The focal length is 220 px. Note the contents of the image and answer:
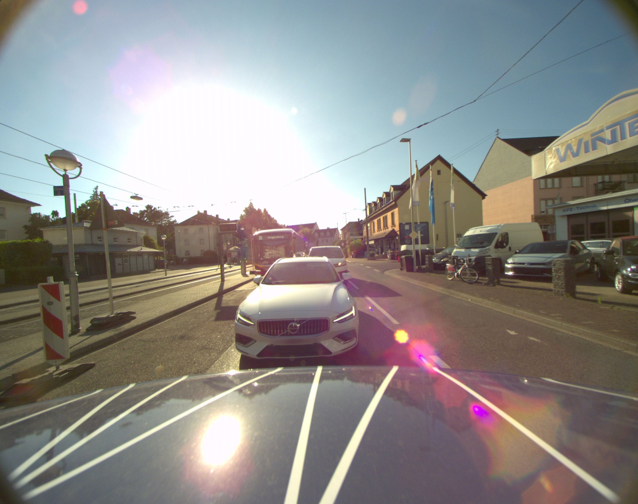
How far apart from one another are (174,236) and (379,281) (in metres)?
75.7

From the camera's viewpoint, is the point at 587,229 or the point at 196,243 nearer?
the point at 587,229

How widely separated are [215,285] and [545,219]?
39.4 meters

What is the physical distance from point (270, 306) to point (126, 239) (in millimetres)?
35733

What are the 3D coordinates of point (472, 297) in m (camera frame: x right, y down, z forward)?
(4.85, 1.35, 7.12)

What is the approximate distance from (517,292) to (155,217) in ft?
317

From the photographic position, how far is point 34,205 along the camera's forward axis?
104ft

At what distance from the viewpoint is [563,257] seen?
26.8 ft

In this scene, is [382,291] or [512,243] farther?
[512,243]

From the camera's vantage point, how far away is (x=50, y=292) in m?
13.9

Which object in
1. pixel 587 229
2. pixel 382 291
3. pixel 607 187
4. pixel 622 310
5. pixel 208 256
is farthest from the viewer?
pixel 208 256

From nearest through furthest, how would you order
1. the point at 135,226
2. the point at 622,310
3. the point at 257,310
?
the point at 257,310
the point at 622,310
the point at 135,226

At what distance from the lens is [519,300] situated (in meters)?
6.45

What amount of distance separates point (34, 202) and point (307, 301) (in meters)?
50.0

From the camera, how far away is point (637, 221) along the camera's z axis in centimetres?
1269

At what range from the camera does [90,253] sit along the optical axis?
73.0ft

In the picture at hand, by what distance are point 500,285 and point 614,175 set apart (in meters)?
4.96

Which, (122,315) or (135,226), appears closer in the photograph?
(122,315)

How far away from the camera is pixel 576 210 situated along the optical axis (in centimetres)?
1551

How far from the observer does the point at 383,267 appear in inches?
794

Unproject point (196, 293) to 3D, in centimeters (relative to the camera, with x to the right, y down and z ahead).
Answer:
(-532, 170, 966)

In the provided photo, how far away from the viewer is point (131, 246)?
2933 centimetres

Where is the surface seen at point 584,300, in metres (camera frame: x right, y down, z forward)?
(7.10, 1.23, 6.03)
